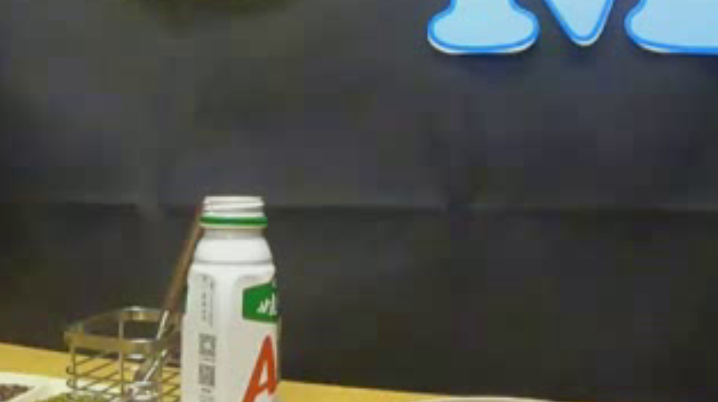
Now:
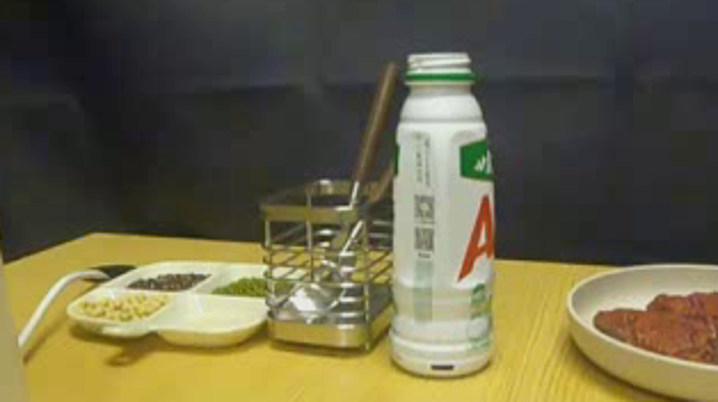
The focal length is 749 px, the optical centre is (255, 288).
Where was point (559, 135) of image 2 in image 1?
[391, 263]
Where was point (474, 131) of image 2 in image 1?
[260, 274]
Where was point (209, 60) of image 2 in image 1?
[58, 170]
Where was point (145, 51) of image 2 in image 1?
[0, 155]
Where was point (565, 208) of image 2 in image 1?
[400, 332]
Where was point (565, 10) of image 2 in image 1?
[401, 138]
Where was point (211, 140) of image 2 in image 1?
[53, 248]
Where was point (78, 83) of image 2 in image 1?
out of view
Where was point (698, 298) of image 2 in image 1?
out of view
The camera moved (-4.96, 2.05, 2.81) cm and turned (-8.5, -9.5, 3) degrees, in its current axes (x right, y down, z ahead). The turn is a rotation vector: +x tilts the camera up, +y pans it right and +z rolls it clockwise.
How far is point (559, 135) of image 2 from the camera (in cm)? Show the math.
Match in image 1: (391, 263)
Lens distortion: too large to triangulate
Estimated depth: about 68.1 cm
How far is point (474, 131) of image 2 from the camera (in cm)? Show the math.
Match in image 1: (260, 274)
Lens distortion: too large to triangulate
Estimated depth: about 40.1 cm
